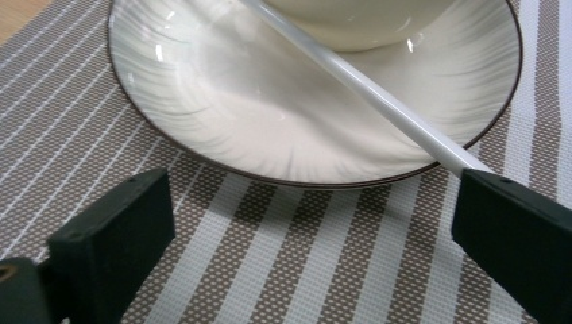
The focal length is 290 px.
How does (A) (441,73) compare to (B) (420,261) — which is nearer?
(B) (420,261)

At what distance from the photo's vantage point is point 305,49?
12.9 cm

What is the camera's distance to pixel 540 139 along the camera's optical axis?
13.8cm

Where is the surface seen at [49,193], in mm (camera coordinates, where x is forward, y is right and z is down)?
(124, -101, 14)

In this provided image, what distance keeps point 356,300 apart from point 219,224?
60mm

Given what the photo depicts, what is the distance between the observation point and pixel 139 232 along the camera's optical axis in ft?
0.230

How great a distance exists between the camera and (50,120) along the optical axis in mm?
140

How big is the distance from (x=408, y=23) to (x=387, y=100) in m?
0.045

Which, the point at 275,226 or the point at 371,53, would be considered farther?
the point at 371,53

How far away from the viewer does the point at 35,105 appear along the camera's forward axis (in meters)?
0.144

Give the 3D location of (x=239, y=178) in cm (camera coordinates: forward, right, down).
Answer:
(12.8, -2.0, 0.8)

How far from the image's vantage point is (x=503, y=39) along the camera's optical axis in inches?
5.06

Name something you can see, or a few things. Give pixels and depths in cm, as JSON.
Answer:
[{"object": "chopstick", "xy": [377, 101], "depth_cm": 9.7}, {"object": "placemat", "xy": [304, 269], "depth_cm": 11.2}, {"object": "plate", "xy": [223, 115], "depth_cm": 13.2}]

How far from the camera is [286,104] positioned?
0.138 m

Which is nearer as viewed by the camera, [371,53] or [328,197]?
[328,197]

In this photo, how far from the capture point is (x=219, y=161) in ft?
0.321

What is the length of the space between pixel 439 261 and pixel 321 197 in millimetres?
52

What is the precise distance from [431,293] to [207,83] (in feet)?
0.428
